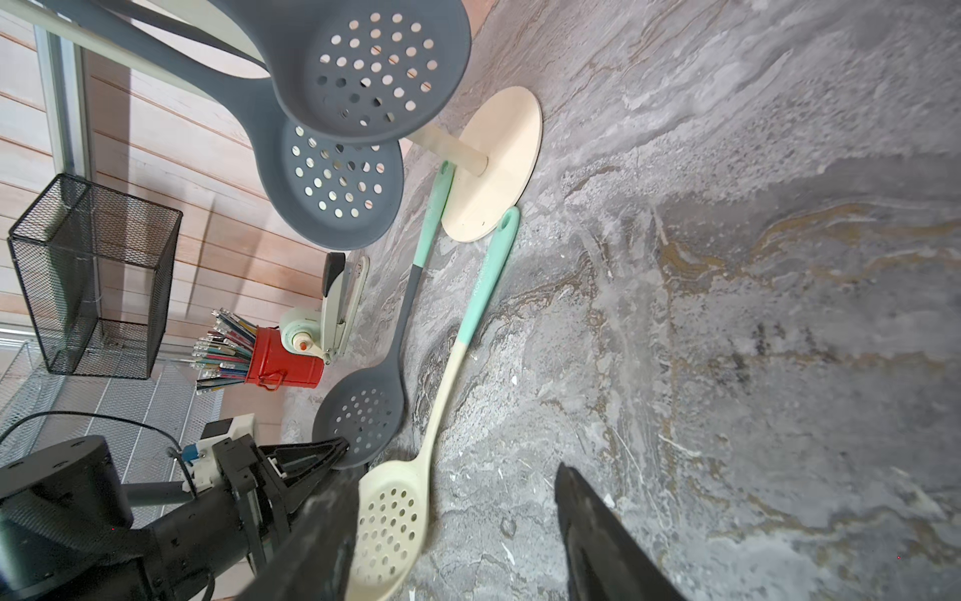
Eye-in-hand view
side offset from the gripper to the mint-handled skimmer at (395, 485):
left: 62mm
the mint-handled skimmer at (395, 485) along-axis distance ahead of gripper:
141mm
